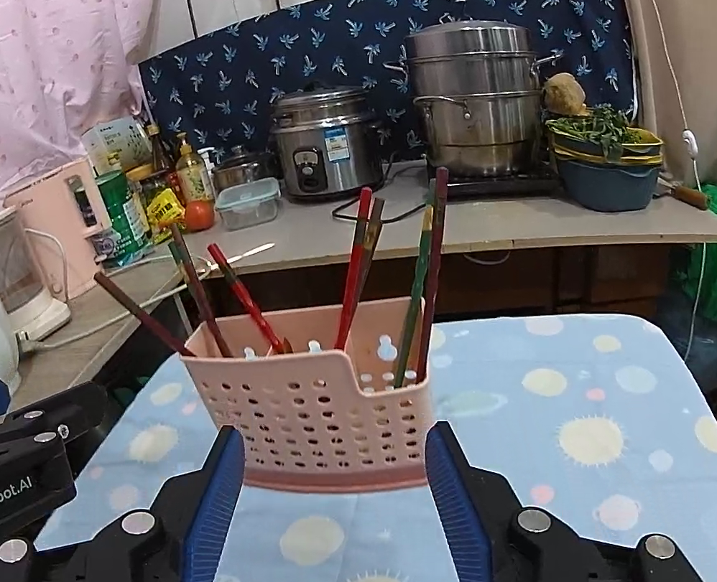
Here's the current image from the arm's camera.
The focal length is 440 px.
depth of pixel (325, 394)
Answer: 30.6 cm
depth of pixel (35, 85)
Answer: 77.4 cm
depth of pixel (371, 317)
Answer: 34.5 cm
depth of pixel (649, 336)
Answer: 45.7 cm
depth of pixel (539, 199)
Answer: 85.2 cm
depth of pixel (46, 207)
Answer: 65.6 cm
